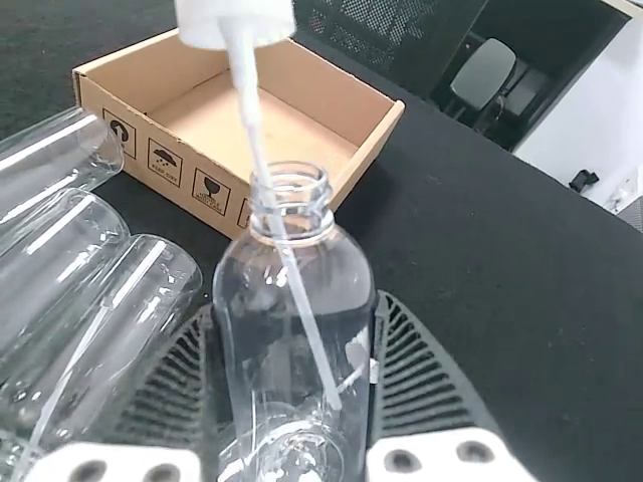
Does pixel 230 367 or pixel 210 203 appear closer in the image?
pixel 230 367

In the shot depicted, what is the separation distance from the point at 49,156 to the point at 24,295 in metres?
0.073

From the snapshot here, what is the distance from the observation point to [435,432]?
80 mm

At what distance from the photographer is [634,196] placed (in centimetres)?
110.2

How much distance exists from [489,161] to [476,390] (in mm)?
211

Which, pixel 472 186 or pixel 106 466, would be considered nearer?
pixel 106 466

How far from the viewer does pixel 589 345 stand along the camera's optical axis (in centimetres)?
29.3

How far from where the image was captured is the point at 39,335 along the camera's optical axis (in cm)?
18.3

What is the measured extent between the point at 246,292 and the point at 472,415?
5.3cm

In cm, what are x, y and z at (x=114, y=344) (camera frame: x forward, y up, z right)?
(19.0, -4.5, -8.4)

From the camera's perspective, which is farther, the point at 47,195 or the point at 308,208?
the point at 47,195

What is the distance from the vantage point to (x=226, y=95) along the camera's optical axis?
33.8 cm

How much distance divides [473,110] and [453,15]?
0.186m

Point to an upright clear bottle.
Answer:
[291, 290]

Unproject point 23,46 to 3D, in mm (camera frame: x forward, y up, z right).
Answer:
(306, 127, -196)

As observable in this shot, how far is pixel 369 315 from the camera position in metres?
0.111

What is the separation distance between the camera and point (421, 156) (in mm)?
364

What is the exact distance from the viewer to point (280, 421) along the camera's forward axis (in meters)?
0.115
